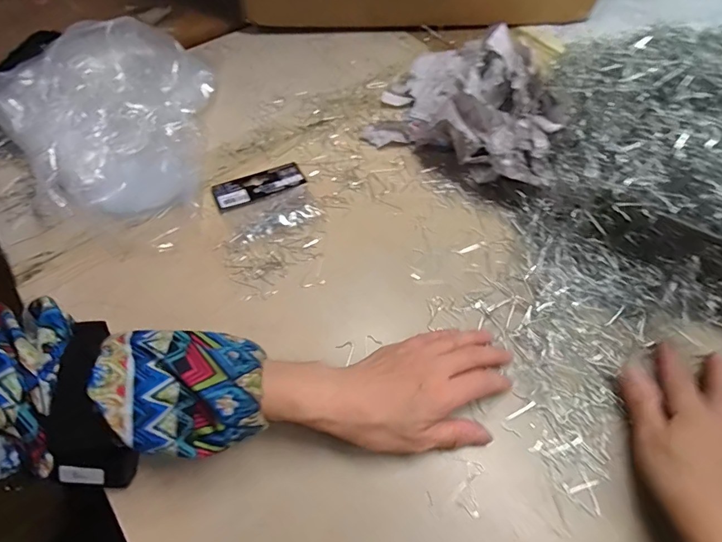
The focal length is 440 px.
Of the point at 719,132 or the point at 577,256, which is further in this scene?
the point at 577,256

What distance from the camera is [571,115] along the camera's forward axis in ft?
1.394

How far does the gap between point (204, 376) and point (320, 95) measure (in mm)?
425

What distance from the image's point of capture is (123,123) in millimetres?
458

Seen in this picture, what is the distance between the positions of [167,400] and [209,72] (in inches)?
17.94

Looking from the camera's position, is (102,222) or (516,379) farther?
(102,222)

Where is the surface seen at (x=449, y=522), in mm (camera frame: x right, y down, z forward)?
(63, 179, 312)

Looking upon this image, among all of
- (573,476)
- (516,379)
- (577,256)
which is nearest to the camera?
(573,476)

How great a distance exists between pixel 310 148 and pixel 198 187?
0.138 m

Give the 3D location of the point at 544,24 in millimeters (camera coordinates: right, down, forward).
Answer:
(274, -369, 666)

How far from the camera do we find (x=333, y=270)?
0.426m

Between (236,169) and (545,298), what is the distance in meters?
0.354

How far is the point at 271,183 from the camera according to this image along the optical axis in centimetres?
47.9

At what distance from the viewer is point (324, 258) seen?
43.3 cm

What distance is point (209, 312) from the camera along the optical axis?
0.396 meters

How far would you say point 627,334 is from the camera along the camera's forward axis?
0.401 metres

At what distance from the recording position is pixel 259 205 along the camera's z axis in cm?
46.1

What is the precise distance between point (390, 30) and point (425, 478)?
617mm

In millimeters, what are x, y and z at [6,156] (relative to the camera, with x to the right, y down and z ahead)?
(-399, -129, 473)

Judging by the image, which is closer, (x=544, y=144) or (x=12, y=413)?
(x=12, y=413)

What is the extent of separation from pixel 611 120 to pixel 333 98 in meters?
0.325

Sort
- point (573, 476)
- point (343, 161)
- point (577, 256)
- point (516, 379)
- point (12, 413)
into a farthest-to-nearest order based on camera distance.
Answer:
point (343, 161)
point (577, 256)
point (516, 379)
point (573, 476)
point (12, 413)

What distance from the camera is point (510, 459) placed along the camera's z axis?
1.112ft
